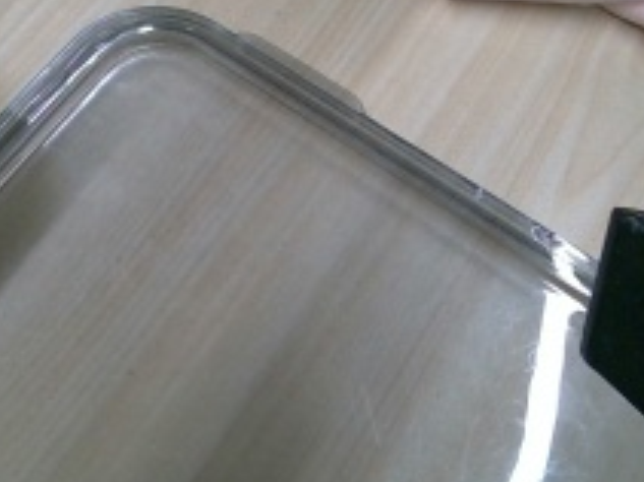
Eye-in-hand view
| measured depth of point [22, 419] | 15 cm |
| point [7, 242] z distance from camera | 16 cm |
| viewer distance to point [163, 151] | 18 cm |
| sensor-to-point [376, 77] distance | 20 cm |
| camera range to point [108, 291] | 16 cm |
